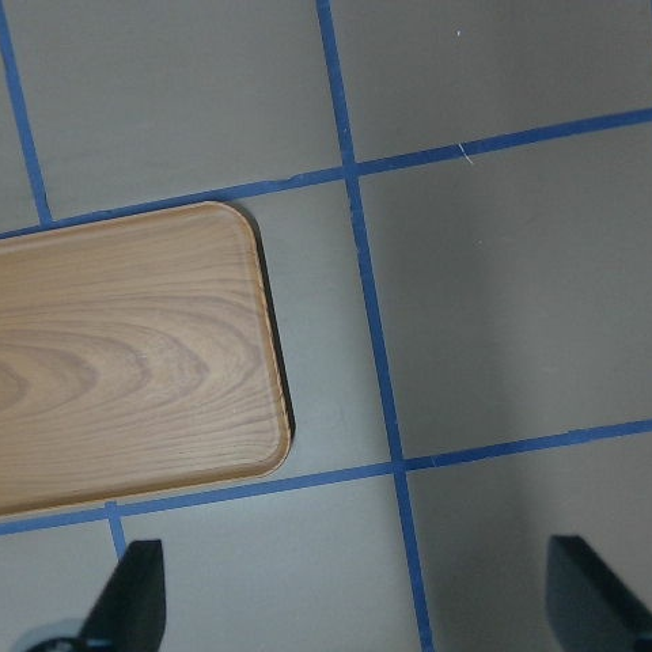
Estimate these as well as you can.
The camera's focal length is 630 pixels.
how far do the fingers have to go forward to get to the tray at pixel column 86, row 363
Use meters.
0.348

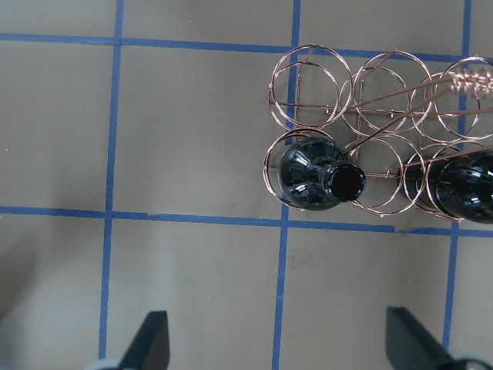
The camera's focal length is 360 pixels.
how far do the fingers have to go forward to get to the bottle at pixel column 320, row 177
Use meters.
0.101

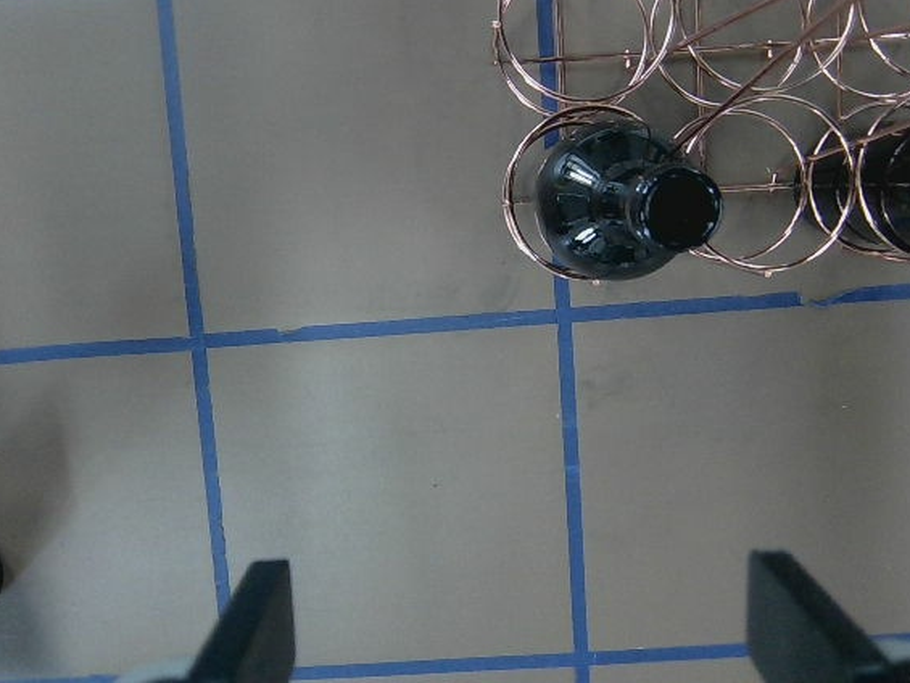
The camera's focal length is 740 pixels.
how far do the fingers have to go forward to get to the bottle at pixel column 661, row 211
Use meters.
0.079

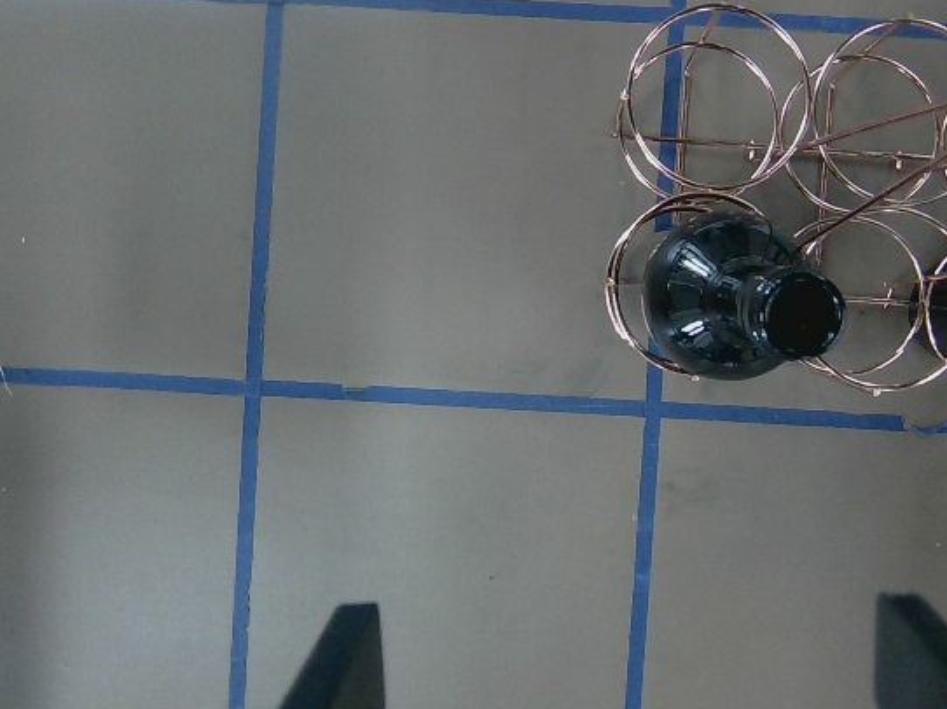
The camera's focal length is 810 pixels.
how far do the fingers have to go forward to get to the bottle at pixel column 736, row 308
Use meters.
0.125

